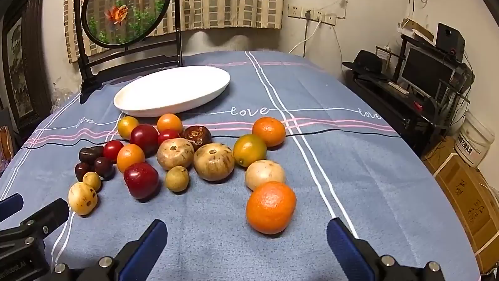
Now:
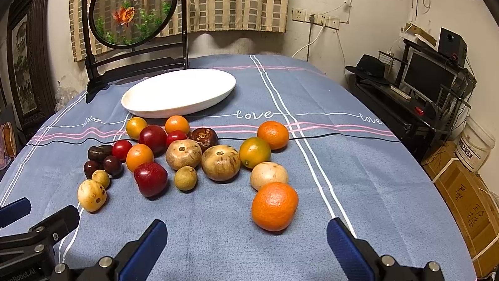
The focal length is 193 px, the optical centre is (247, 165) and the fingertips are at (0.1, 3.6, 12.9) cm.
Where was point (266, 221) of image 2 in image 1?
[262, 223]
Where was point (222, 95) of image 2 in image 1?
[216, 92]
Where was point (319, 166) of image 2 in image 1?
[318, 164]
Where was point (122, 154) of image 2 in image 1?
[113, 154]
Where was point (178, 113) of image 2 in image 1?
[171, 111]
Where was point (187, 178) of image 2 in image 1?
[178, 179]
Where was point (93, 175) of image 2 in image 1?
[84, 177]
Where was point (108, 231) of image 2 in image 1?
[98, 235]
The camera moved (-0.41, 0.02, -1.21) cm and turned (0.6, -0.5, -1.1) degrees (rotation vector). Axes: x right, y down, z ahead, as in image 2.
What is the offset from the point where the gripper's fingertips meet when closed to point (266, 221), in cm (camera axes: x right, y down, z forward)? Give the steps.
Same point in image 1: (262, 223)
Lens distortion: small
Corrected for the turn = (262, 223) rotated by (-0.6, 0.5, 1.1) degrees = (263, 226)
Disparity in y = 226 − 221 = 5 px, too small to triangulate
Depth ≈ 15.8 cm
Right of the camera = (x − centre x) × depth / focal length = (266 − 247) × 15.8 / 193 = 1.6 cm
Down from the camera = (y − centre y) × depth / focal length = (221 − 165) × 15.8 / 193 = 4.6 cm
Offset = (right, down, depth) − fingertips = (1.6, 4.6, 15.8) − (0.1, 3.6, 12.9) = (1.5, 1.0, 2.9) cm
Between the fingers? no
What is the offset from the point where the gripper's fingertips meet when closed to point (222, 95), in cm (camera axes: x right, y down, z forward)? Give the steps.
Same point in image 1: (216, 92)
Lens distortion: small
Corrected for the turn = (216, 92) rotated by (-0.6, 0.5, 1.1) degrees = (219, 94)
Disparity in x = 219 − 222 = -3 px, too small to triangulate
Depth ≈ 33.4 cm
Right of the camera ≈ -4.5 cm
Down from the camera ≈ -12.7 cm
Offset = (right, down, depth) − fingertips = (-4.5, -12.7, 33.4) − (0.1, 3.6, 12.9) = (-4.6, -16.3, 20.5) cm
Between the fingers? no
